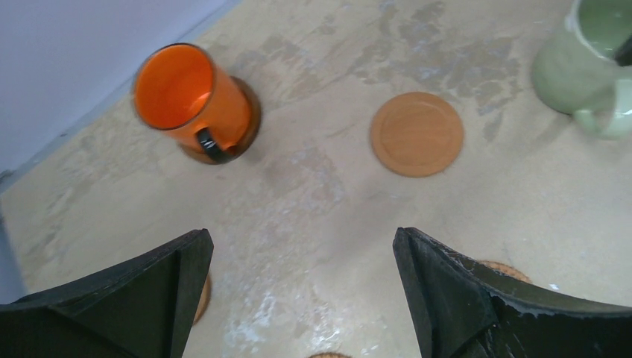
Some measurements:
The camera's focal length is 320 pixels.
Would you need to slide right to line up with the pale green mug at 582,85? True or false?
true

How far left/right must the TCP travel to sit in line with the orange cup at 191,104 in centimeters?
13.6 centimetres to the left to line up with the orange cup at 191,104.

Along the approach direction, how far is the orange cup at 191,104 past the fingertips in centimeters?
Something like 22.3 centimetres.

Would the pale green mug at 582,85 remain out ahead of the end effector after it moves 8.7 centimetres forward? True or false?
true

